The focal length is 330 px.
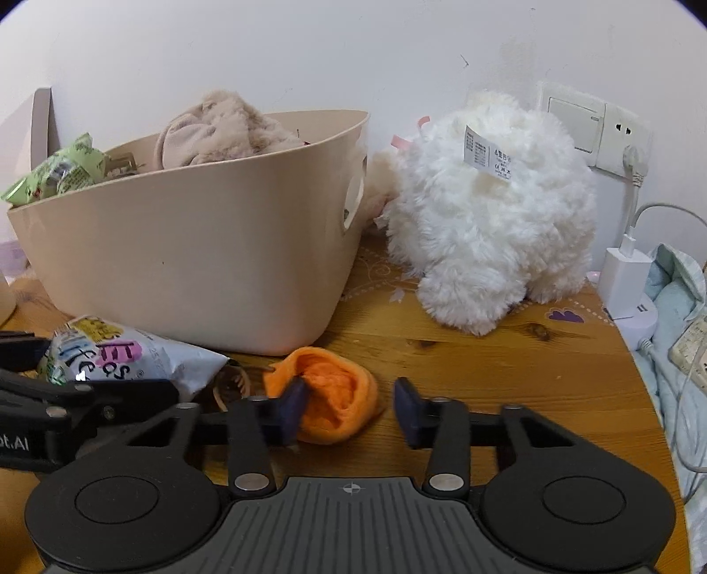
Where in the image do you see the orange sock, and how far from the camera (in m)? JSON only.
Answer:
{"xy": [329, 393], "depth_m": 0.141}

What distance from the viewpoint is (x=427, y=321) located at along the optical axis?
214mm

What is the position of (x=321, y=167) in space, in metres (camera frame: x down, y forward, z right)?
(-0.059, 0.128, -0.013)

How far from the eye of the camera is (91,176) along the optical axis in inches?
7.52

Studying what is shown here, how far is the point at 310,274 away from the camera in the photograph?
0.157 meters

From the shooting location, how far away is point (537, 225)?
0.149 metres

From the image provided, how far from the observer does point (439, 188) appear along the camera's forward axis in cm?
17.0

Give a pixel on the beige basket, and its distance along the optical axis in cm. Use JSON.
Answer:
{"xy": [199, 265], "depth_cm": 13.0}

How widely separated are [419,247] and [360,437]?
135mm

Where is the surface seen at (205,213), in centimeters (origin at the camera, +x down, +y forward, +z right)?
(-3.6, 11.3, -5.6)

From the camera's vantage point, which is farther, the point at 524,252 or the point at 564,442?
the point at 524,252

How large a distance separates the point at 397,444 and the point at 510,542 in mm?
111

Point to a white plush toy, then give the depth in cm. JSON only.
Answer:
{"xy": [486, 230], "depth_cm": 15.7}

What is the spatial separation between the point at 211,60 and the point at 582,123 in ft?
1.470

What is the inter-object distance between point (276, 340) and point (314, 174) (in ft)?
0.290

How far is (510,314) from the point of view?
217mm

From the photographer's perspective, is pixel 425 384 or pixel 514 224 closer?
pixel 514 224

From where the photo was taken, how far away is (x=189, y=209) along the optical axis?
111mm

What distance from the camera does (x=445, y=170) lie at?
0.547 ft

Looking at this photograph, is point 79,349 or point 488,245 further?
point 488,245
